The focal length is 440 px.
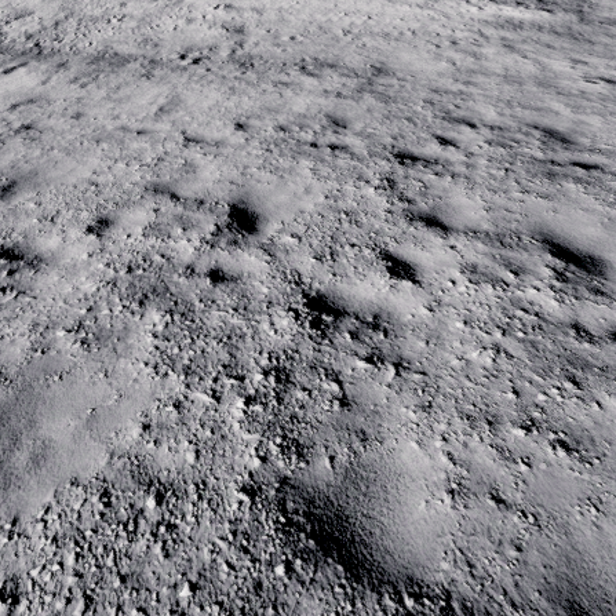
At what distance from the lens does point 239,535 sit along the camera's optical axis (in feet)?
8.86

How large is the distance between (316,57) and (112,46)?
25.1 ft

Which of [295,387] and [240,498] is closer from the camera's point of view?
[240,498]

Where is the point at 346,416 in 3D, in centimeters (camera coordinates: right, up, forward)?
(31, -82, 332)

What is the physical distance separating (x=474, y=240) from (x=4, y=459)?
4.88 meters

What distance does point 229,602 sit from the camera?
7.94ft

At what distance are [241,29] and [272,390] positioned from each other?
56.3 ft

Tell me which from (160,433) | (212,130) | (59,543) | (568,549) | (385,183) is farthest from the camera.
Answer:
(212,130)

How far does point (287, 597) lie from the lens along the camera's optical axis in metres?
2.41

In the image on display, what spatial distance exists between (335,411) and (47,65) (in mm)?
16269

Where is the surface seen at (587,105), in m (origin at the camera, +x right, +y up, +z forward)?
(5.92, 4.28, 8.72)

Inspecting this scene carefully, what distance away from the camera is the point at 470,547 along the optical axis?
2482 mm

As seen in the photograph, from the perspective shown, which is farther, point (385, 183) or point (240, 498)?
point (385, 183)

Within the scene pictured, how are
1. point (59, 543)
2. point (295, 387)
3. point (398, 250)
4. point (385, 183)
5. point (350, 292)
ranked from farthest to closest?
point (385, 183), point (398, 250), point (350, 292), point (295, 387), point (59, 543)

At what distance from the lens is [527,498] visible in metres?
2.67

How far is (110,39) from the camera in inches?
656

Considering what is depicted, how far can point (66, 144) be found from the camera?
354 inches

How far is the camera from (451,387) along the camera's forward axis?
3438 mm

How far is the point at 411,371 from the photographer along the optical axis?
3.62 m

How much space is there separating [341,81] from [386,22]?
7.23m

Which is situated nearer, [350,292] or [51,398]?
[51,398]

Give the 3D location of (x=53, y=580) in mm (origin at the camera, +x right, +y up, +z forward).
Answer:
(-1396, -1513, 2618)

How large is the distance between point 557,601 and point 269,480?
5.79 ft
